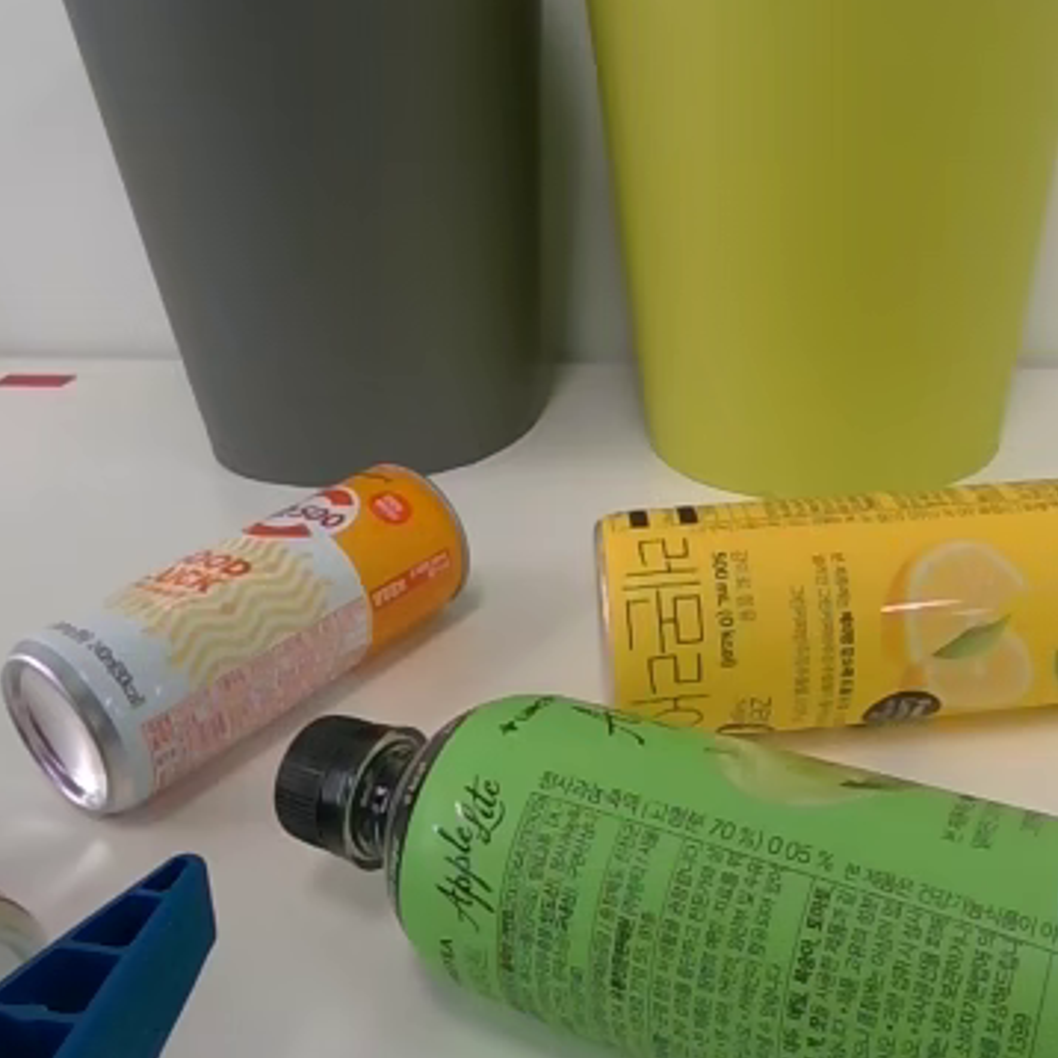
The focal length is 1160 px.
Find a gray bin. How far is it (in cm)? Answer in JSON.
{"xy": [332, 161], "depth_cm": 43.1}
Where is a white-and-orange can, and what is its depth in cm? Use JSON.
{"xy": [158, 678], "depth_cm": 29.5}
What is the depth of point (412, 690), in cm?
36.0
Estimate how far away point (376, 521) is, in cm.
35.8
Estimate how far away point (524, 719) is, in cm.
23.3
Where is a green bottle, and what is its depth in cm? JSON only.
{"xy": [873, 961], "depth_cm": 18.6}
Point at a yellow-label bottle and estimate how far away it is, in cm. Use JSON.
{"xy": [1029, 592], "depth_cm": 30.0}
